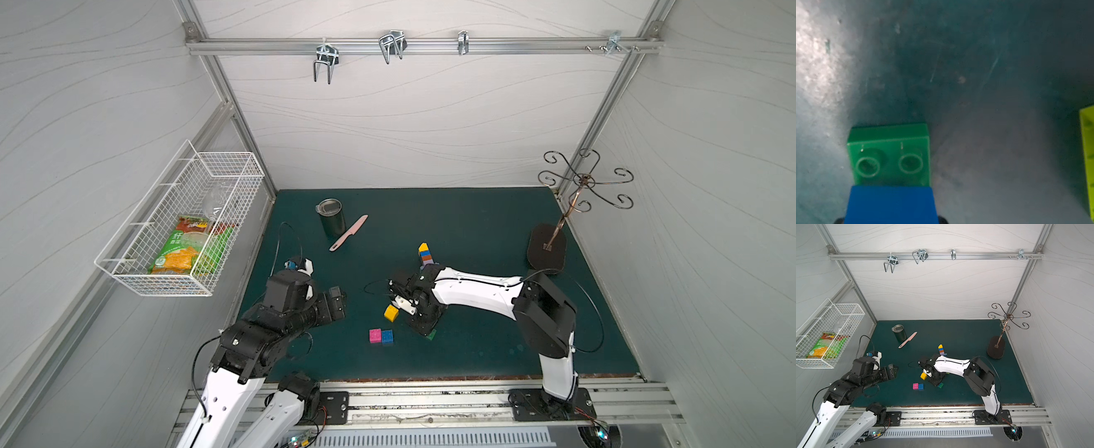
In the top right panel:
What's the z-distance of the spot at (892, 204) from the camera (meters)? Tell me briefly. -> 0.085 metres, roughly.
Estimate depth: the dark green mat at (1021, 12). In meters, please. Answer in a sentence. -> I'd estimate 0.090 metres.
Please identify which of the blue square studded plastic brick at (890, 218) and the spot at (991, 215) is nearest the camera. Tell me briefly. -> The blue square studded plastic brick at (890, 218), it seems.
How far is the flat green studded plate at (888, 152) away from the dark green mat at (1021, 12) (meters)? Tell me briefly. -> 0.065 metres
Does the gap between the lens and the flat green studded plate at (888, 152) exceed 0.047 metres? -> yes
distance from camera to the spot at (844, 68) (meters)? Answer in a sentence. -> I'd say 0.085 metres.
What's the camera depth reading for the spot at (977, 162) (meters)? Answer in a sentence. -> The camera is 0.117 metres from the spot at (977, 162).
